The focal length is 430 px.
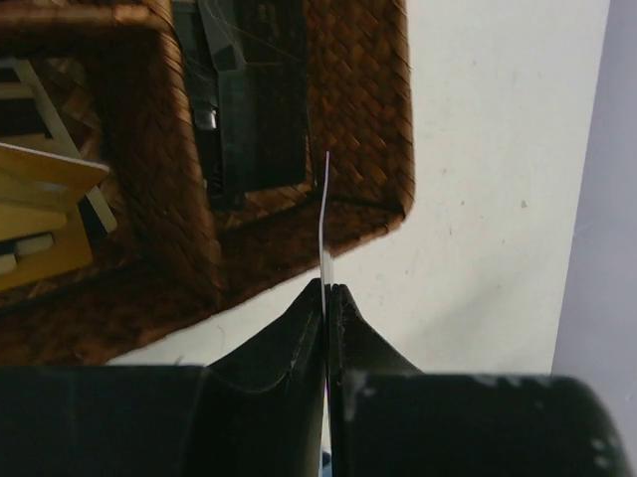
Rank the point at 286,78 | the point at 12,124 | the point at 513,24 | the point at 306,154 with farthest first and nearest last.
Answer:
the point at 513,24 > the point at 306,154 > the point at 286,78 > the point at 12,124

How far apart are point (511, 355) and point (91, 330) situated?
0.528 metres

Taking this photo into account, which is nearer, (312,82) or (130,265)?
(130,265)

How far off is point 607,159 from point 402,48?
547 millimetres

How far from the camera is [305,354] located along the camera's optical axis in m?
0.084

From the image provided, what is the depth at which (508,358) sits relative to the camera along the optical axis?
54.0cm

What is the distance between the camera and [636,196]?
569 mm

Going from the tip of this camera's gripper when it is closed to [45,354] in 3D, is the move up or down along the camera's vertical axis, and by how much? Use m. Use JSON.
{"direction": "down", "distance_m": 0.018}

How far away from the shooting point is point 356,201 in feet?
0.777

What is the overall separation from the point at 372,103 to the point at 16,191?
15.5cm

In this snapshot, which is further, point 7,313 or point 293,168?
point 293,168

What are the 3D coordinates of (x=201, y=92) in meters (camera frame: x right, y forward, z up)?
(-0.054, 0.203, 0.067)

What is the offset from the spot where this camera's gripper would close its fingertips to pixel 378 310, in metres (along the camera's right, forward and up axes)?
(0.045, 0.193, -0.039)

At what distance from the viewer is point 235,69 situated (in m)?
0.208

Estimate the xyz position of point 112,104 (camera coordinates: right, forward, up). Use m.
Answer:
(-0.080, 0.172, 0.052)

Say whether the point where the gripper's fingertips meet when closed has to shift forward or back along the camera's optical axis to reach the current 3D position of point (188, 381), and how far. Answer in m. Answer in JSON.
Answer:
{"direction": "back", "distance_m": 0.117}

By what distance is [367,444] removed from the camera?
29 millimetres

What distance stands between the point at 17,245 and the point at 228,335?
0.388 ft

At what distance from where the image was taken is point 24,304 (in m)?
0.178

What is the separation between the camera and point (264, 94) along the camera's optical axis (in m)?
0.222

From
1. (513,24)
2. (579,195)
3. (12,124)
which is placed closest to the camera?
(12,124)

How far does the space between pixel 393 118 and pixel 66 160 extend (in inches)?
5.49

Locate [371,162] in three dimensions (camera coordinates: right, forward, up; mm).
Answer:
(28, 225, 40)

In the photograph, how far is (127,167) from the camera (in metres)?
0.181

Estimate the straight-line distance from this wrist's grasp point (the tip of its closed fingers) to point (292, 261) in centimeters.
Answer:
3.6

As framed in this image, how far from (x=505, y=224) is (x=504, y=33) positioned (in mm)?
190

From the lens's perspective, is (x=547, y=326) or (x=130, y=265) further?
(x=547, y=326)
